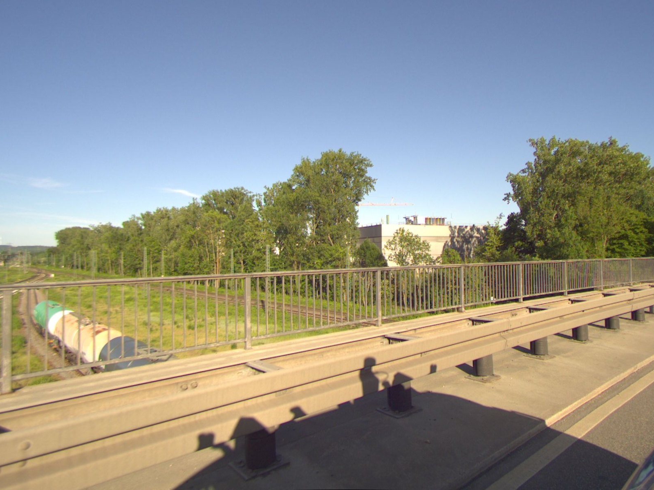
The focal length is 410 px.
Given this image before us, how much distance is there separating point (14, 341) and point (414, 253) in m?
55.4

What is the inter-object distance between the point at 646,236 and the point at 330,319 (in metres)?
49.1

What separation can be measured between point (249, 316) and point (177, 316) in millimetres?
10831

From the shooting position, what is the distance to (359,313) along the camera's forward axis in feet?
219

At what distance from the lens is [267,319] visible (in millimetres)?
59412

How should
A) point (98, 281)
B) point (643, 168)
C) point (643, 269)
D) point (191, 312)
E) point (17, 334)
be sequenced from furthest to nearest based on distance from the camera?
point (643, 168)
point (191, 312)
point (17, 334)
point (643, 269)
point (98, 281)

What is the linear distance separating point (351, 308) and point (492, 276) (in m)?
62.7

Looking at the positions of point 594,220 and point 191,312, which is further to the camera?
point 191,312

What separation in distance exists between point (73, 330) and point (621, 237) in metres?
72.6

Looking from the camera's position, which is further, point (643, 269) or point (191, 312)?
point (191, 312)

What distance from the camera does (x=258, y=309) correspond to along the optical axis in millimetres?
70670

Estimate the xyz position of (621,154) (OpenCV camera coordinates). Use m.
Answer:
(56.88, -16.70, 75.49)

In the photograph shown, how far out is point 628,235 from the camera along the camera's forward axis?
60620 mm

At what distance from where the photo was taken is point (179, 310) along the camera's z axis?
6808 cm

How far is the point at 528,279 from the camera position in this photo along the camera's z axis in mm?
10111

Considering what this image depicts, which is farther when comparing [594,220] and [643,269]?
[594,220]

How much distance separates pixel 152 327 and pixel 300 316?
2053cm

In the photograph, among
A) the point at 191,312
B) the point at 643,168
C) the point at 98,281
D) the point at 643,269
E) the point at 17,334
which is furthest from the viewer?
the point at 643,168

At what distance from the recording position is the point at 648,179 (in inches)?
2989

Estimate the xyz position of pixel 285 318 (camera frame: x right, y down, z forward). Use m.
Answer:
(-6.10, 10.42, 60.01)

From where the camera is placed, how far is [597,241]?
60.1 metres

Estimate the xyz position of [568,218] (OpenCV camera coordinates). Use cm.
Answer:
(3545, -380, 5800)

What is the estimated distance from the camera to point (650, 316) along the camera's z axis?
7.58m
